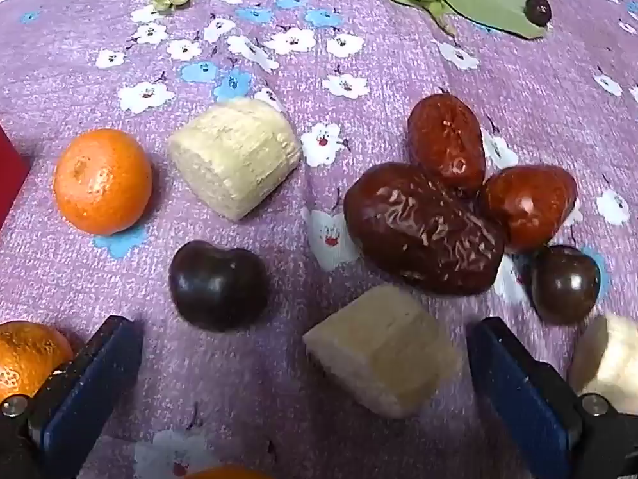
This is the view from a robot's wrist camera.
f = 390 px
Is the dark plum at [218, 284] narrow enough to fit between gripper fingers opened all the way to 52 millimetres?
Answer: yes
State which way the dark plum at [218, 284] must move sideways for it to be horizontally centred in the photo.
Answer: right
